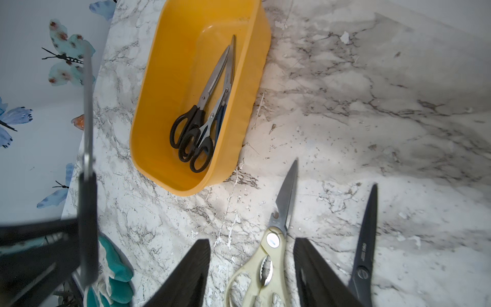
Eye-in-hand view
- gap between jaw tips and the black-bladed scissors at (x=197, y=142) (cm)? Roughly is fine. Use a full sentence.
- The separation between the fingertips and the black-bladed scissors at (x=197, y=142) measures 17 centimeters.
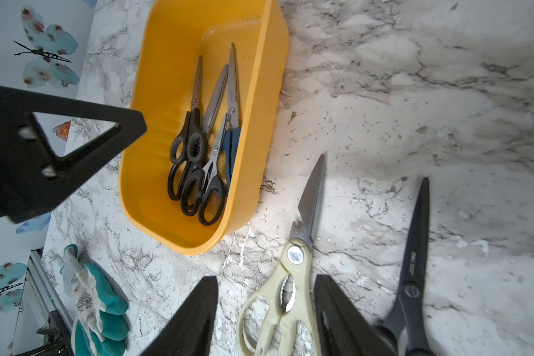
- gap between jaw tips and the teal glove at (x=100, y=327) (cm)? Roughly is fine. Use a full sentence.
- The separation between the fingertips and the teal glove at (x=100, y=327) measures 35 centimeters.
